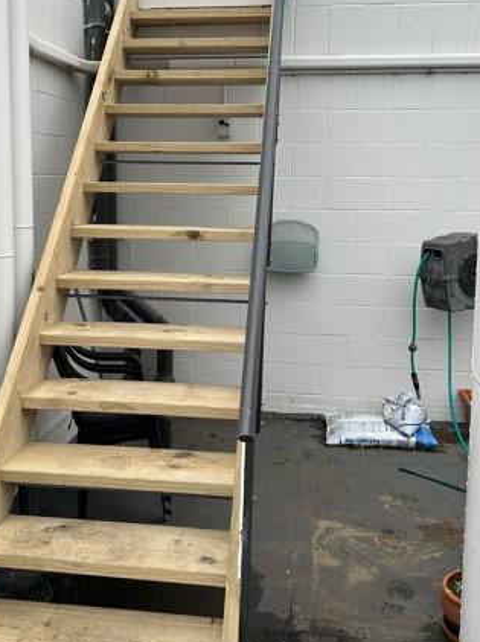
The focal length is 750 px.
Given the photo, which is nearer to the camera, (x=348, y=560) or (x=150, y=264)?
(x=348, y=560)

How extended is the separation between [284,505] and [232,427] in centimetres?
107

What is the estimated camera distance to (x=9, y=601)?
2.32 metres

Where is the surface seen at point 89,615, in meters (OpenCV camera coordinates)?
(-0.45, 0.88, 2.26)

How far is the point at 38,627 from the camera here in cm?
219

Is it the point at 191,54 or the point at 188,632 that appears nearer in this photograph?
the point at 188,632

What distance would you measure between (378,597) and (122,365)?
1400 millimetres

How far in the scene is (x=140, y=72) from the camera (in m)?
3.70

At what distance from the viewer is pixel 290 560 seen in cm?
298

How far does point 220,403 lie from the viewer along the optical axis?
2531 mm

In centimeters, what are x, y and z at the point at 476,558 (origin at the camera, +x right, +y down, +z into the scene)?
(56, 56, 182)

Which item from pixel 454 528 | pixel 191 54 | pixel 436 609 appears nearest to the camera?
pixel 436 609

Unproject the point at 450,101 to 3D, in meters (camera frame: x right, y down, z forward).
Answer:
(1.20, -1.25, 4.30)

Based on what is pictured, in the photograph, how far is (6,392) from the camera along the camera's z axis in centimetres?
255

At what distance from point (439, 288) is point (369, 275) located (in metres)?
0.46

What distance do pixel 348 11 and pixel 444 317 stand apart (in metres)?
1.85

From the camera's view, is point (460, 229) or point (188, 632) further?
point (460, 229)

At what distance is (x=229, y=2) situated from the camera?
170 inches

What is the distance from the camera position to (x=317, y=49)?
4.26m

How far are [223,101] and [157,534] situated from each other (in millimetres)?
2879

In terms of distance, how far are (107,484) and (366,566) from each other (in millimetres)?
1146

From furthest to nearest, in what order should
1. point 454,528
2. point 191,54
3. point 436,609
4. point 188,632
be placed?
1. point 191,54
2. point 454,528
3. point 436,609
4. point 188,632

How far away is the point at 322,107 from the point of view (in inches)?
172
